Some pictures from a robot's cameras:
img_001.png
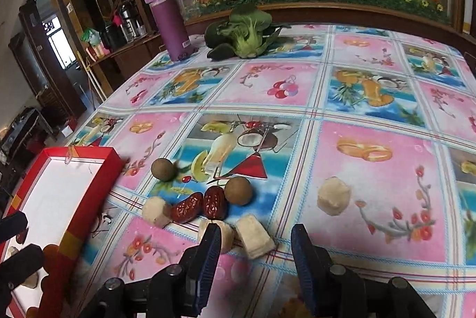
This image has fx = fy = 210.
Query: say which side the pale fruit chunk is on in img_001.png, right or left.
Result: right
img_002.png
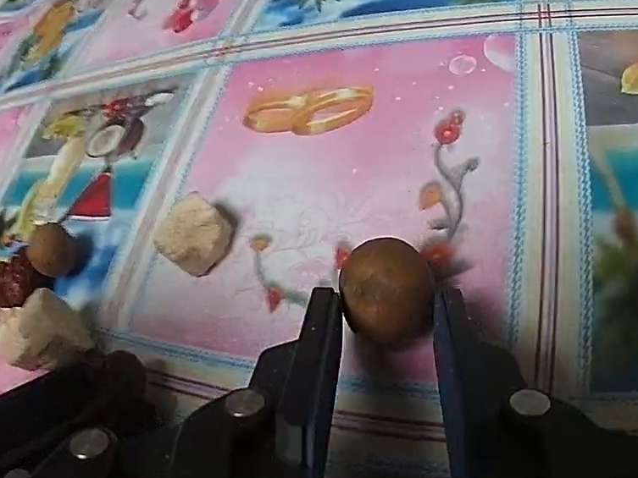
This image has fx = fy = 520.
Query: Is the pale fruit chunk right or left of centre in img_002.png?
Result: left
